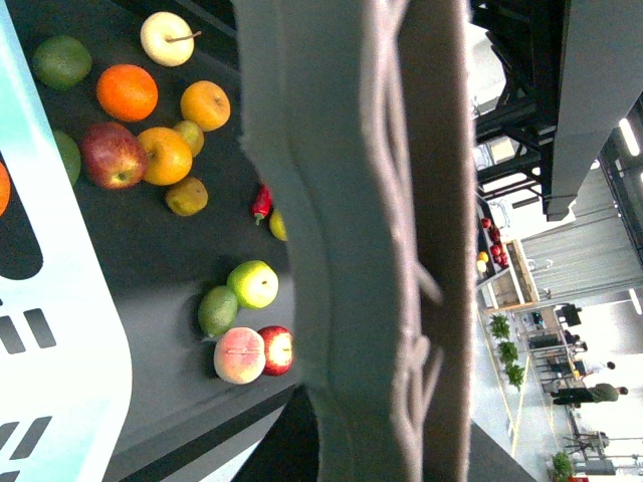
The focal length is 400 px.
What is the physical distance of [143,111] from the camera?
554mm

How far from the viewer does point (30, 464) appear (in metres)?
0.190

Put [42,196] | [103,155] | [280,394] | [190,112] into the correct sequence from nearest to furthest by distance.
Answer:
[280,394], [42,196], [103,155], [190,112]

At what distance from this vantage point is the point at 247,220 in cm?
74.6

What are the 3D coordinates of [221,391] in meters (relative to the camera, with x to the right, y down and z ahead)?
(-0.148, 0.216, 0.592)

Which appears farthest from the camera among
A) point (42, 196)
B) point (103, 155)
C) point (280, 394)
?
point (103, 155)

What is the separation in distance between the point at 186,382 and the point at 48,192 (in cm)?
42.3

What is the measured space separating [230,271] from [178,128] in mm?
246

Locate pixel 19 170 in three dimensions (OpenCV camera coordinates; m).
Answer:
(-0.146, -0.037, 0.192)

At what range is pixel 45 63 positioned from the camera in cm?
46.9

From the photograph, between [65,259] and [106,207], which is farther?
[106,207]

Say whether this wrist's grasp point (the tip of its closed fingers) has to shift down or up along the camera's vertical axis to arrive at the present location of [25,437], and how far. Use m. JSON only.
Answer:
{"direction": "down", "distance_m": 0.077}

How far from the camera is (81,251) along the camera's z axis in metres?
0.202

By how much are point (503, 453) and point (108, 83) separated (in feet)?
2.006

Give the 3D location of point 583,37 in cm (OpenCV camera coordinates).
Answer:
(24.9, -19.8, 37.7)

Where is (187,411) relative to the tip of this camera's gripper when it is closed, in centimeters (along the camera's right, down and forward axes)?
(-18.9, 20.2, 43.5)

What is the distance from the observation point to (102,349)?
213mm

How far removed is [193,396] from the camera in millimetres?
552

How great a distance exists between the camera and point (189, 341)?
0.571 meters

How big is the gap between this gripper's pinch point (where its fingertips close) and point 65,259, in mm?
170

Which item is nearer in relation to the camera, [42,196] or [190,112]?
[42,196]

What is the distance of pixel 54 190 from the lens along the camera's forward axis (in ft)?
0.617

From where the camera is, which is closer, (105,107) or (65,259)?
(65,259)

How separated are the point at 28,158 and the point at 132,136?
13.21 inches

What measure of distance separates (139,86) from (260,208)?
295 mm

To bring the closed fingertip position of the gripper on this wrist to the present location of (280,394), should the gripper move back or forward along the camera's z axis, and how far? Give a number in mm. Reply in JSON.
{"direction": "back", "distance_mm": 30}

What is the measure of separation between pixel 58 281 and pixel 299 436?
190 millimetres
